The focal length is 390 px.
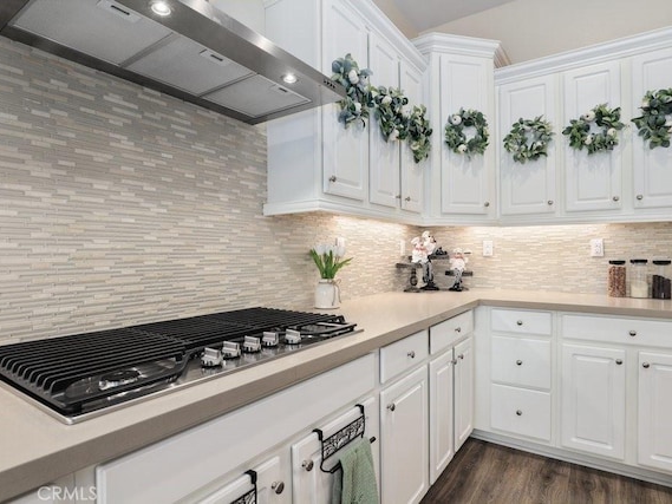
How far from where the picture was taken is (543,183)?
2.62 meters

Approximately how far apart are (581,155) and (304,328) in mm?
2194

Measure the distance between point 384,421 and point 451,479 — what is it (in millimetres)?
980

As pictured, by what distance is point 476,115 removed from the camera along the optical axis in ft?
8.68

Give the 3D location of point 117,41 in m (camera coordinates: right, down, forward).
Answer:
(-0.61, -0.59, 1.13)

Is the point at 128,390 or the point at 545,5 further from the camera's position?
the point at 545,5

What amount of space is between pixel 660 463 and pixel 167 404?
2503mm

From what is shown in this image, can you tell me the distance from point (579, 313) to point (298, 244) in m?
1.64

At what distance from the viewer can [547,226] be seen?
9.04ft

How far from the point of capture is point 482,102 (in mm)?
2721

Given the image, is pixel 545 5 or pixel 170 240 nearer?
pixel 170 240

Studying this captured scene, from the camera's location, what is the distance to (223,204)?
1.71m

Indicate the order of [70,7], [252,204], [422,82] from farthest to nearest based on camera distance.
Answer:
[422,82] → [252,204] → [70,7]

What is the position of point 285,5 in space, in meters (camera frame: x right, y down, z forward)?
(-0.24, -1.15, 1.85)

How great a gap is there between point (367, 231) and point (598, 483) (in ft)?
6.27

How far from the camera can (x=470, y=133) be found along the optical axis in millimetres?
2683

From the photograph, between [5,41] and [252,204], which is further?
[252,204]

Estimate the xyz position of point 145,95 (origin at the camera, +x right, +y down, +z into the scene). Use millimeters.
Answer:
(-675, -559, 1428)

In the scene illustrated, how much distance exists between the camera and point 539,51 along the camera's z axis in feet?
9.66

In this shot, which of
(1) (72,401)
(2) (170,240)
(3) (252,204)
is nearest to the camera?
(1) (72,401)

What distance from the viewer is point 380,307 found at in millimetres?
2096

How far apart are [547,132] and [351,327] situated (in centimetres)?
207

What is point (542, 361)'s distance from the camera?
2.31 meters
